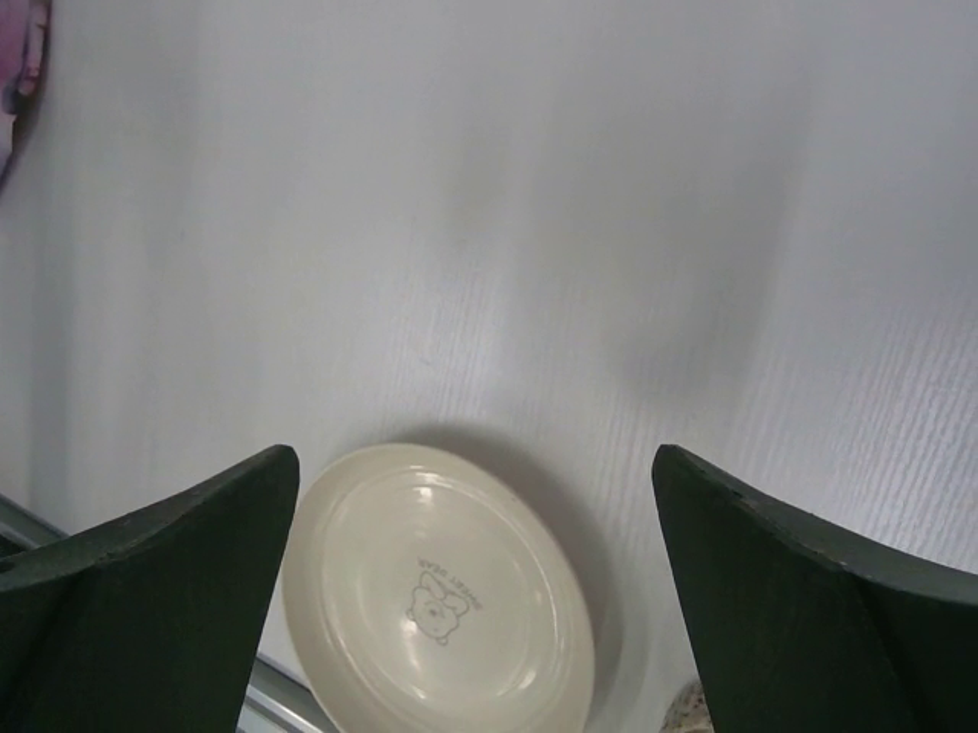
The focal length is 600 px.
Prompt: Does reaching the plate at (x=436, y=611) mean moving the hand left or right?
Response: left

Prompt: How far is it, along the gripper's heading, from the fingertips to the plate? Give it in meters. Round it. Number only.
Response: 0.04

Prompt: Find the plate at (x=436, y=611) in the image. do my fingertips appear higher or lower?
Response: higher

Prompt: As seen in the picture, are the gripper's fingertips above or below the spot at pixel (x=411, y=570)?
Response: above

